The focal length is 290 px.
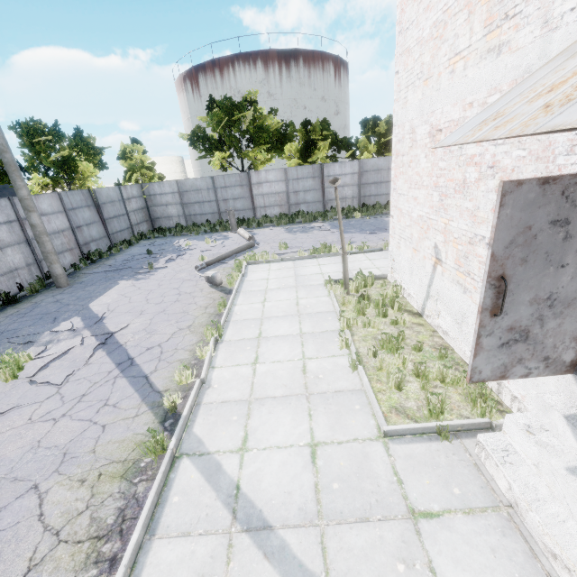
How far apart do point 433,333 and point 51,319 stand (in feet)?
36.4

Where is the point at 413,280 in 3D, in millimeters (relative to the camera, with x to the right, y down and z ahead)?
(3207, -197, 7410)

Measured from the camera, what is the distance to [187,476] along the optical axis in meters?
3.87

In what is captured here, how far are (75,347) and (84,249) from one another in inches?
447

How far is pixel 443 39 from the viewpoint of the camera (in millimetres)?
5090

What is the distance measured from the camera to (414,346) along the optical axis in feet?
19.0

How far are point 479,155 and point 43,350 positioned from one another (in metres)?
10.3

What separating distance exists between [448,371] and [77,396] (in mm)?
6862

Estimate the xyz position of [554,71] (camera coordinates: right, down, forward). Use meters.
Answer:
(1.95, -1.59, 2.11)

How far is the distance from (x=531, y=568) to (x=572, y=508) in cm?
68

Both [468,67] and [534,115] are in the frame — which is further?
[468,67]

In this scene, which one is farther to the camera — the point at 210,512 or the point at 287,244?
the point at 287,244

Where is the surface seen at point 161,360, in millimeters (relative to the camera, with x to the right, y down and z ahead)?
(-2838, 1606, 6465)

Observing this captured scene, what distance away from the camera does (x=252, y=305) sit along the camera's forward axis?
8656 mm

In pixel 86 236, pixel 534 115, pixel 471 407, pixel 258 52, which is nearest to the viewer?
pixel 534 115

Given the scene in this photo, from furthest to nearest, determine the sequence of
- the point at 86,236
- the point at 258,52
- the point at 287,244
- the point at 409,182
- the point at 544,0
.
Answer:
the point at 258,52 > the point at 86,236 > the point at 287,244 > the point at 409,182 > the point at 544,0

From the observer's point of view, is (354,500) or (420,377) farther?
(420,377)

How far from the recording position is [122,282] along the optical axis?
12.0 meters

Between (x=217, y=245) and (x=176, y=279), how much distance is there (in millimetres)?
5084

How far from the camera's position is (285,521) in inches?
128

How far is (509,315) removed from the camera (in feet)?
9.70

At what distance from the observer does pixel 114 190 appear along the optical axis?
19.4 meters

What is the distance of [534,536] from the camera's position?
2891mm
